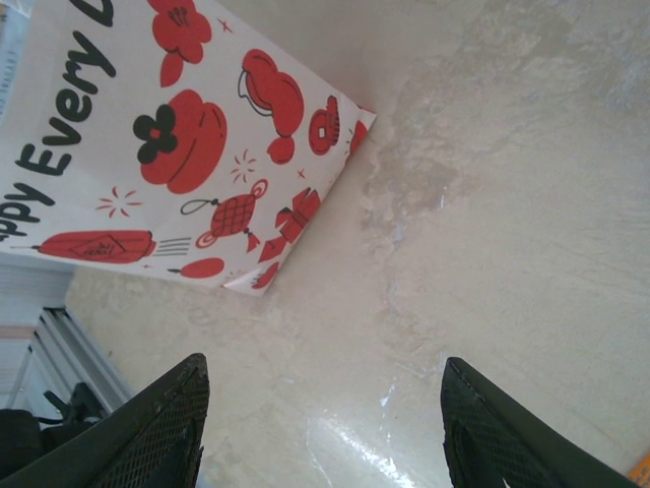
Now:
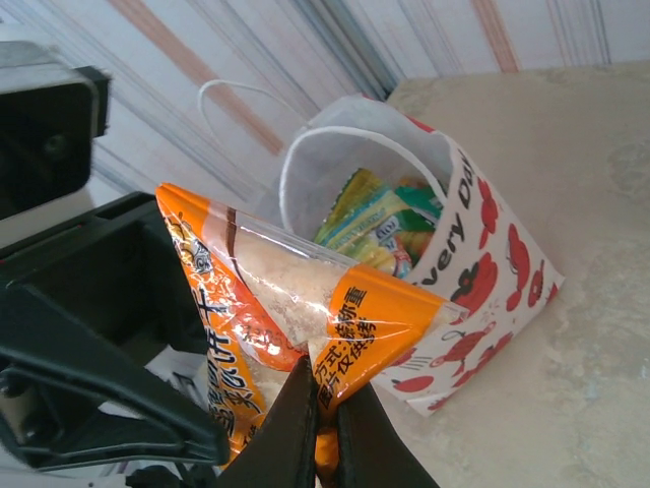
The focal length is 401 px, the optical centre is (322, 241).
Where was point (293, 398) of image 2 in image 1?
on the gripper
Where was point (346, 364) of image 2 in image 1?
moved
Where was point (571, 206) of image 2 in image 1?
[382, 29]
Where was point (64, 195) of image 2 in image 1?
out of view
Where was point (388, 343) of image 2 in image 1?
moved
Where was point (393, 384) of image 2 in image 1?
[178, 274]
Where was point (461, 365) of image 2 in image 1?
[250, 237]
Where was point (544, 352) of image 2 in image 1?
[359, 202]
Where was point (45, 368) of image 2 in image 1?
out of view
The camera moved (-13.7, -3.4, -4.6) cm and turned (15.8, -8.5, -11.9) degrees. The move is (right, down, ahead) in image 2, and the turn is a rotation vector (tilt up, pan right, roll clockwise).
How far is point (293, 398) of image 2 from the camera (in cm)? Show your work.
In image 1: it moves with the camera, so can't triangulate
Estimated depth ≈ 7.2 cm
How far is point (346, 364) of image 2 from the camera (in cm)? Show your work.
In image 1: it moved, so can't triangulate
Estimated depth ≈ 7.7 cm
